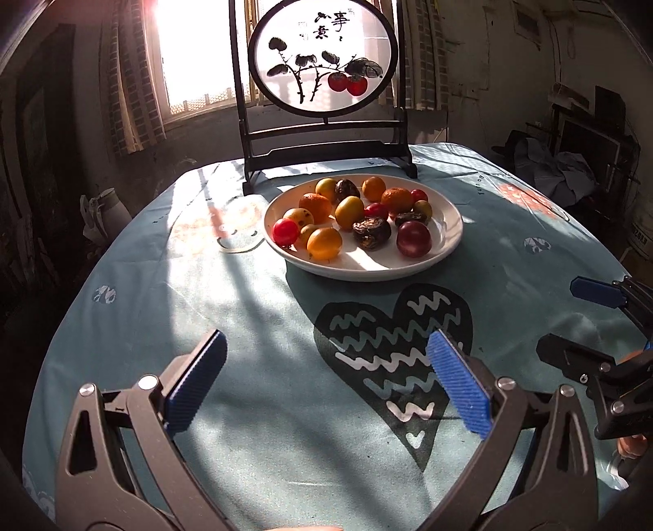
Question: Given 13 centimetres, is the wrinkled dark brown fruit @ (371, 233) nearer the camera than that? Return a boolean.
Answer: False

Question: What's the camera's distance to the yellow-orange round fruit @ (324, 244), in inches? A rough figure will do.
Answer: 10

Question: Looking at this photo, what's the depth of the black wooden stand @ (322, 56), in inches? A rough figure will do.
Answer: 15

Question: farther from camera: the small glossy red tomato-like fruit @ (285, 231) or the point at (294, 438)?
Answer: small glossy red tomato-like fruit @ (285, 231)

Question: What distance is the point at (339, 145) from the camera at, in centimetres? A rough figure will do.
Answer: 50

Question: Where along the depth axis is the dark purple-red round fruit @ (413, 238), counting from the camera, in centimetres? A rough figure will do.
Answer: 25

